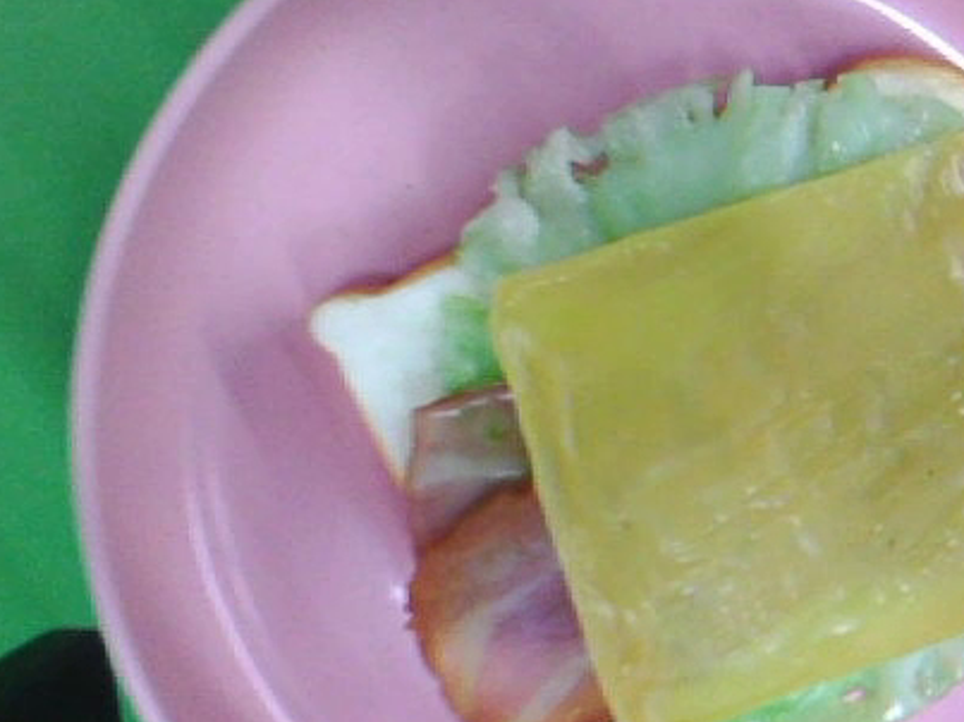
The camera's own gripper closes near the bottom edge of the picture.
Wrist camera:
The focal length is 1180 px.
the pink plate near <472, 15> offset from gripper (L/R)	2 cm to the left
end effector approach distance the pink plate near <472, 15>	12 cm
